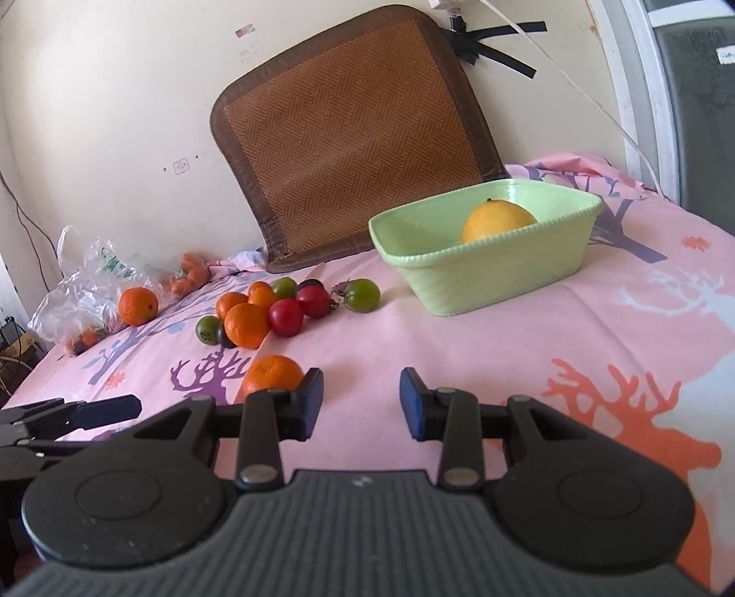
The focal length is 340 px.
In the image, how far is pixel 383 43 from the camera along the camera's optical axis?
39.3 cm

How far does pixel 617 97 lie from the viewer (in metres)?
0.37

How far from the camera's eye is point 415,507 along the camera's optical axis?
4.6 cm

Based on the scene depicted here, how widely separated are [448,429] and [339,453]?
101 millimetres

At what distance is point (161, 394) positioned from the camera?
262 millimetres

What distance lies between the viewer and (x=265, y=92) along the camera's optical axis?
44.7cm

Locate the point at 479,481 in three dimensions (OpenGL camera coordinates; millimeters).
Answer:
(22, -34, -53)

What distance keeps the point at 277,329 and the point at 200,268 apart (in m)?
0.39

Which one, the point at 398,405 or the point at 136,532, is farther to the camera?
the point at 398,405

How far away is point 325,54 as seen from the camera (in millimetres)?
410

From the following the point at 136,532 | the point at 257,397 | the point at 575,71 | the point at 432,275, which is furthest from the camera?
the point at 575,71

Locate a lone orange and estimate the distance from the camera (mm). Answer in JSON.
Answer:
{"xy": [272, 374], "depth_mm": 193}

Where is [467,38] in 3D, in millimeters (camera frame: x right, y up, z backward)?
(160, 376, -380)

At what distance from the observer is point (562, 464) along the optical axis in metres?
0.05

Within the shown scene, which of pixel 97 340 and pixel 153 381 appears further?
pixel 97 340

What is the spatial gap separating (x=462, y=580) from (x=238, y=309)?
10.87 inches

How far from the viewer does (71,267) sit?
18.92 inches

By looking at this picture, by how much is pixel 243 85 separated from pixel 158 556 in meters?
0.58

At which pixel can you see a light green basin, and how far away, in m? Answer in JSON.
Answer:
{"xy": [506, 271], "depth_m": 0.212}

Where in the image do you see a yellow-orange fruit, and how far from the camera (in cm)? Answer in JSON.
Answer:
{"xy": [499, 221], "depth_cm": 22.0}
